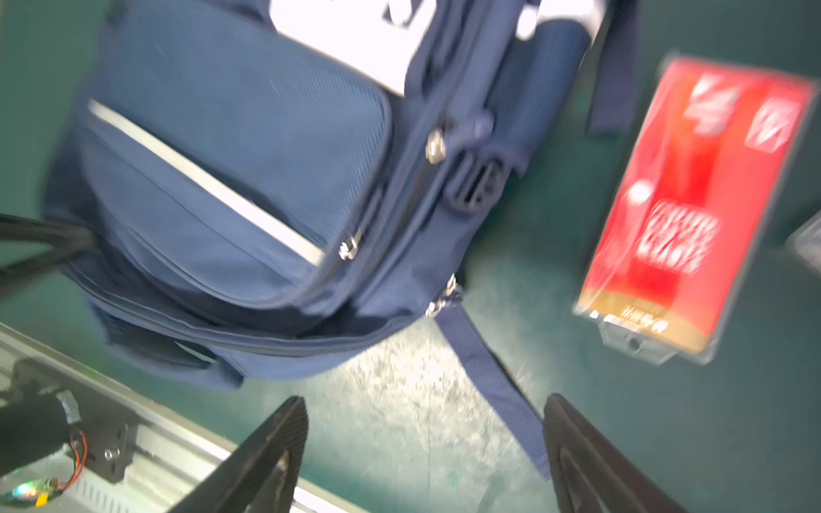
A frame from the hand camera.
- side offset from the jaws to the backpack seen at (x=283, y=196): left 0.07m
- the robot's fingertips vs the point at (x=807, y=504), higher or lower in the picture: higher
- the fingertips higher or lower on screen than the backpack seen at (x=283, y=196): lower
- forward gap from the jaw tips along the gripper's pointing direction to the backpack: 0.10m
